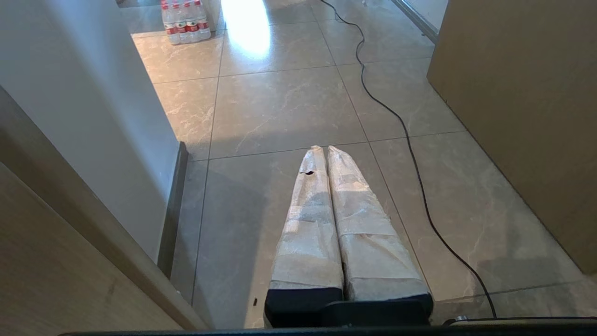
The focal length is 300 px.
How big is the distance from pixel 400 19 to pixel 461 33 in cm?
96.4

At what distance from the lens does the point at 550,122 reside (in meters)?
0.820

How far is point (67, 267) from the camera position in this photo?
0.850 ft

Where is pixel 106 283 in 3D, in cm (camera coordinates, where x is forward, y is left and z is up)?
(30.9, 19.6, -11.1)

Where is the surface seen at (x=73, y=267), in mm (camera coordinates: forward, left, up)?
(267, 199, -81)

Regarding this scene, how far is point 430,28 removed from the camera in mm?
1758

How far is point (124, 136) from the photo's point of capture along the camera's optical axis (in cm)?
70.4

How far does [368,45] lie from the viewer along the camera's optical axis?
5.712ft

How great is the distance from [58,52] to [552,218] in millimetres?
1214

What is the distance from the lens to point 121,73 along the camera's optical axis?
73.1 centimetres

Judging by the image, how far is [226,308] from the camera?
0.759 metres

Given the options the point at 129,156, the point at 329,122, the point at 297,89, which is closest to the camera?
the point at 129,156

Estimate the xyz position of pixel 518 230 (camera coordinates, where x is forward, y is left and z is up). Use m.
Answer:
(0.884, -0.636, -0.162)

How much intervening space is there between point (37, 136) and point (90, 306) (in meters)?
0.158

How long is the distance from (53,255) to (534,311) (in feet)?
3.096

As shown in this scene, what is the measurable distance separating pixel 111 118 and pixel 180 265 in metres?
0.423

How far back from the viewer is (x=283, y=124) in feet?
4.128

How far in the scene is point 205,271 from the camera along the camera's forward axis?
0.827m

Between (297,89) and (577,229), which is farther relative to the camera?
(297,89)

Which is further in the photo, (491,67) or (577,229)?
(491,67)

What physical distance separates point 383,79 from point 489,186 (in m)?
0.726

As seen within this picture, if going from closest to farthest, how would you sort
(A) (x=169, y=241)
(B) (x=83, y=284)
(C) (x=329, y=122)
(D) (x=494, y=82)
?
1. (B) (x=83, y=284)
2. (A) (x=169, y=241)
3. (D) (x=494, y=82)
4. (C) (x=329, y=122)

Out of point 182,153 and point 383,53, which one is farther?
point 383,53
